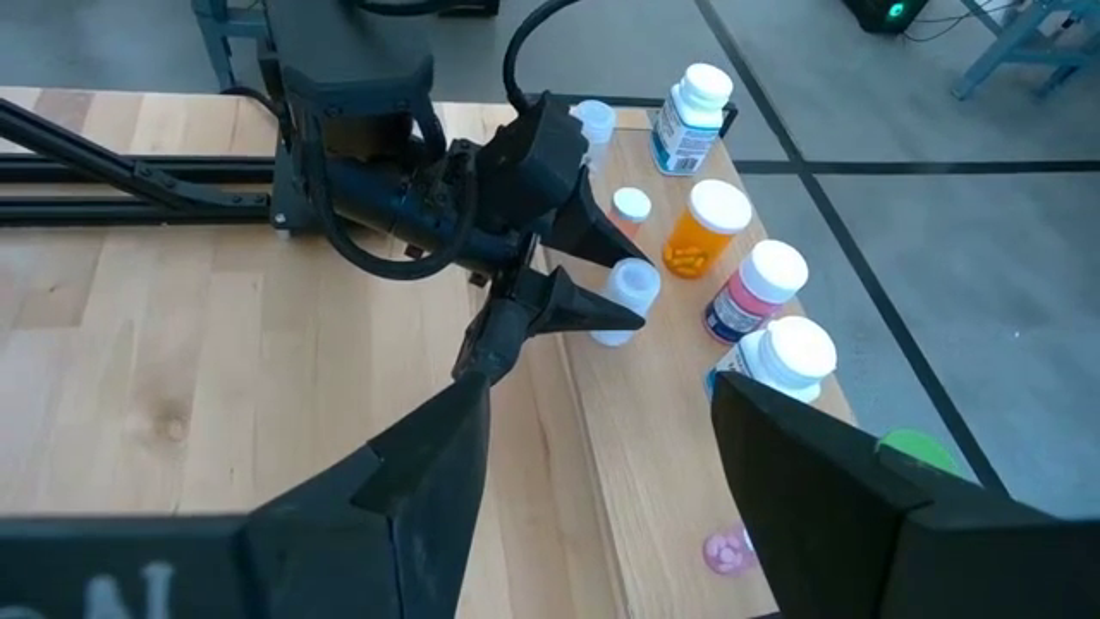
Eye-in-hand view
**Question:** Compute the position of the white bottle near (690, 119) relative to the camera in cm. Axis convention: x right, y down, z forward.
**Answer:** 11.2, -14.8, 44.1

